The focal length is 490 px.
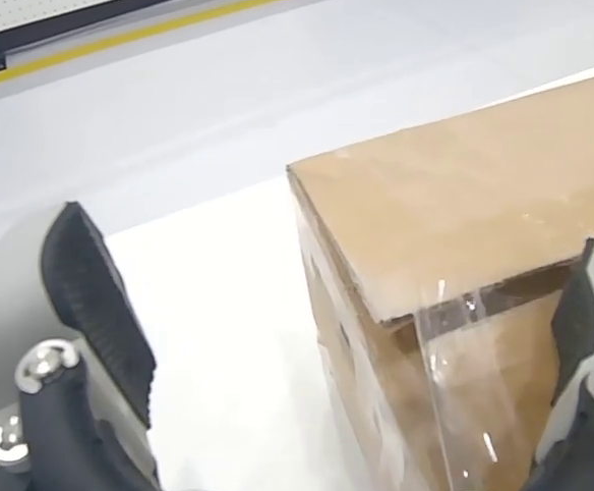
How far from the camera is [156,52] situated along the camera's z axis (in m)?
1.929

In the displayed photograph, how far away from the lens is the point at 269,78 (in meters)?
1.713

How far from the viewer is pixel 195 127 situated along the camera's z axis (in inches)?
61.63

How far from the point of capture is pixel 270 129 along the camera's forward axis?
1519 millimetres

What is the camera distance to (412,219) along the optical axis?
0.552ft

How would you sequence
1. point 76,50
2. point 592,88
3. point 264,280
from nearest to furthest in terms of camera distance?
point 592,88
point 264,280
point 76,50

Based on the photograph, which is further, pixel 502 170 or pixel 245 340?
pixel 245 340

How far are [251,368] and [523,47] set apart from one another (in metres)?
1.790

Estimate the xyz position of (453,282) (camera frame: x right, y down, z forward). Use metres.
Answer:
(0.045, 0.011, 0.138)

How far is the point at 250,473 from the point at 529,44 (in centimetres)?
186.8

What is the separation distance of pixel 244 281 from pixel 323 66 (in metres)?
1.506

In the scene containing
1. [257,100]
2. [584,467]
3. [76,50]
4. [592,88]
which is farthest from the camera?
[76,50]

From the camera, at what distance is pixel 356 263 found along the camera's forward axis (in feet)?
0.505

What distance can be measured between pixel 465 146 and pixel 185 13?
7.306 feet

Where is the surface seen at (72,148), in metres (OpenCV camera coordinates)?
(-0.715, -0.311, 1.570)

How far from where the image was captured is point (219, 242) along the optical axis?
421mm

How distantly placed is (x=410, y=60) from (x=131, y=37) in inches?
46.20

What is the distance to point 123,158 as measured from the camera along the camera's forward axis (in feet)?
4.950

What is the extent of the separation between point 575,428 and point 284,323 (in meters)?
0.295

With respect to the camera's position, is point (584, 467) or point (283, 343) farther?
point (283, 343)

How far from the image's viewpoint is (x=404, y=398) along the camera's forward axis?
149 mm

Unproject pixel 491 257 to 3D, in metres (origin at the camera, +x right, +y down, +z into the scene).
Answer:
(0.059, 0.004, 0.145)

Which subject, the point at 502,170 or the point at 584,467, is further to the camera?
the point at 502,170
